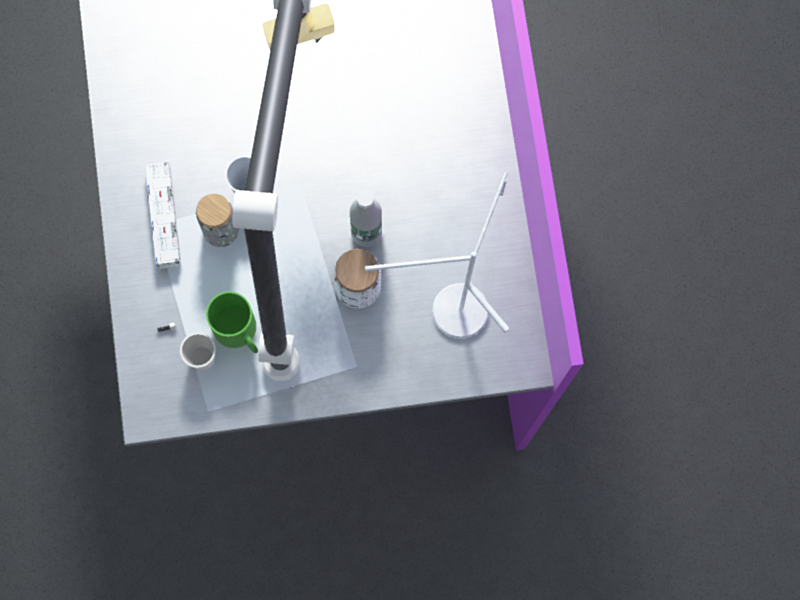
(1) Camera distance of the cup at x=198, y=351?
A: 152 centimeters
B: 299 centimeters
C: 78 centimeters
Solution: B
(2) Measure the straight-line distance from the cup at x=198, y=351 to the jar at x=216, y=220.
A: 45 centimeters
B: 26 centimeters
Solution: B
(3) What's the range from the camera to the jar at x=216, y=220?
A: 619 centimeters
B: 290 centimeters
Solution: B
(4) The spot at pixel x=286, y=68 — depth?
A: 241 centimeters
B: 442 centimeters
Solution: A
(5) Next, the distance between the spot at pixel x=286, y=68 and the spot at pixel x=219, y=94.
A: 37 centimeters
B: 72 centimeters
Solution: B
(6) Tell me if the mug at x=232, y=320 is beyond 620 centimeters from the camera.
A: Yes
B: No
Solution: B
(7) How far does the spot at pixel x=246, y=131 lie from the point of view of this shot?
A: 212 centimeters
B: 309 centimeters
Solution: B
